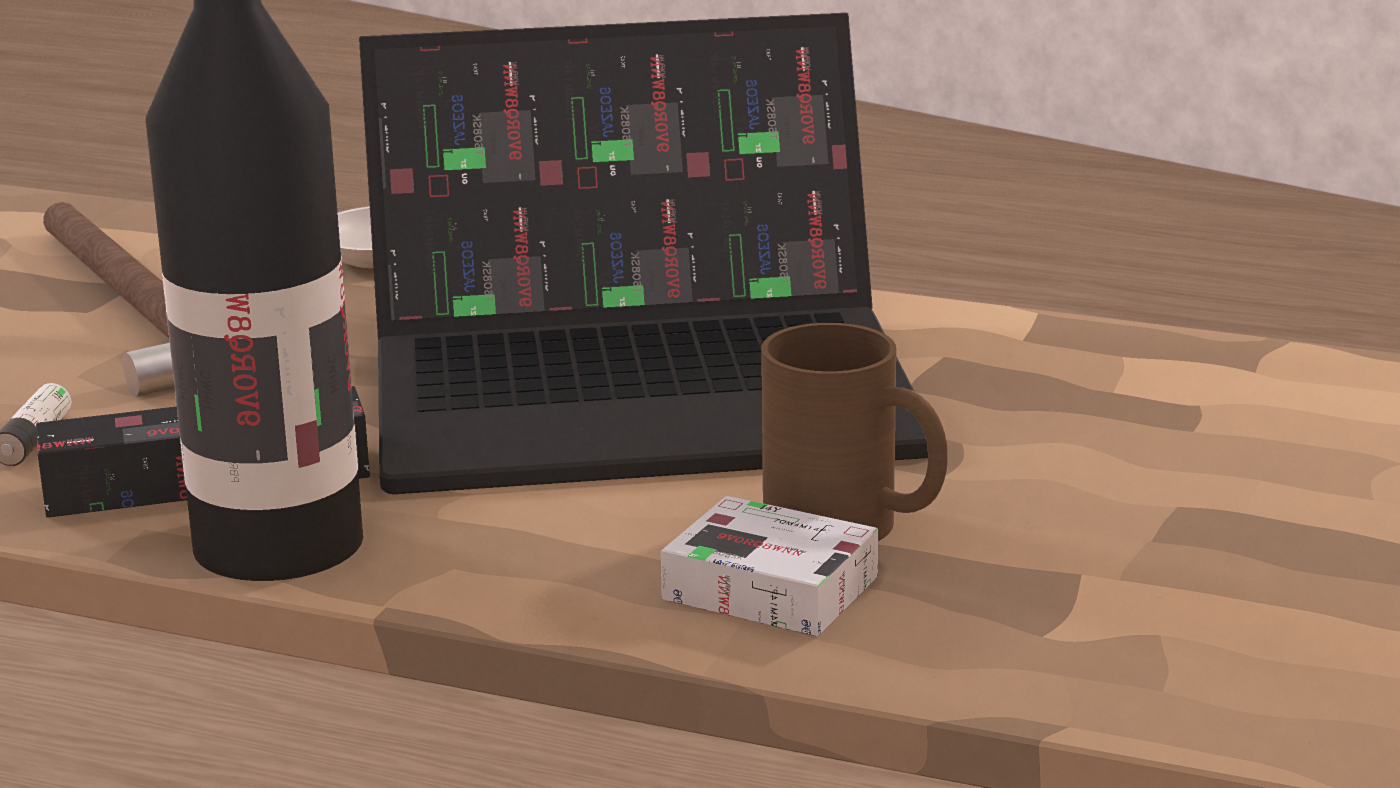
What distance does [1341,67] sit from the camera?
4.071 meters

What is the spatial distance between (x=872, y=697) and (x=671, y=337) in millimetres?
424

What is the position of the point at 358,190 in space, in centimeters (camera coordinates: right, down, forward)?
(-58.3, -34.7, 425.8)

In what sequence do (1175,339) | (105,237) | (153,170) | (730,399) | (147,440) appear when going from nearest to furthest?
(153,170), (147,440), (730,399), (1175,339), (105,237)

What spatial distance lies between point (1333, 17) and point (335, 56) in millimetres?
2027

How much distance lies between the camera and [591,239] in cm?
154.7

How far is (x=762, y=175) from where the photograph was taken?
1.562 m

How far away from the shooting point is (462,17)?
5.269m

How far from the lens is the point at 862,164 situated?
4.339 meters

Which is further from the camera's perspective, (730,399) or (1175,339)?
(1175,339)

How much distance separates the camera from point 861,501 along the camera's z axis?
127.1 cm

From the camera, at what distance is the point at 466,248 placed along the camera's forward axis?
1539 mm

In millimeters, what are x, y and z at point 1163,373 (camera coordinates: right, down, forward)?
(276, -12, 1484)

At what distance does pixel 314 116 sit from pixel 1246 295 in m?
2.729

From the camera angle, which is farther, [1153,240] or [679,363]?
[1153,240]

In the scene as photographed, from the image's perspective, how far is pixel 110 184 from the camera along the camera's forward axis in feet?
14.146

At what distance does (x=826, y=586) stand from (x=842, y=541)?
0.039 m
